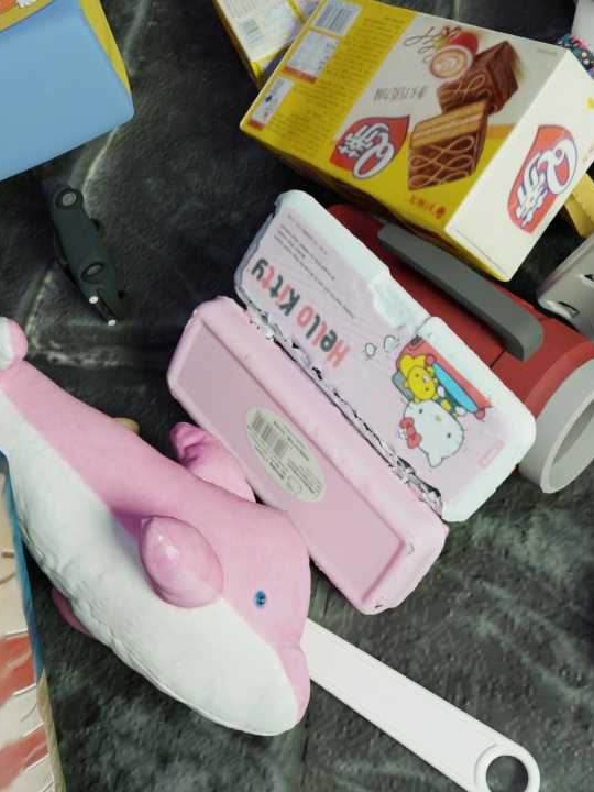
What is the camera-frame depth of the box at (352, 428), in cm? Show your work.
Opposite edges: (197, 308), (441, 551)
Physical size across the line of sight ≈ 18.7 cm
Apparent size = √((441 - 197)² + (551 - 308)²) = 344 px
Focal length ≈ 1010 px
Depth = focal length · physical size / apparent size = 1010 · 18.7 / 344 = 54.9 cm
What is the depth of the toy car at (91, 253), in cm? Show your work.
Opposite edges: (57, 182), (109, 324)
Physical size across the line of sight ≈ 10.3 cm
Apparent size = √((109 - 57)² + (324 - 182)²) = 151 px
Depth = focal length · physical size / apparent size = 1010 · 10.3 / 151 = 68.9 cm
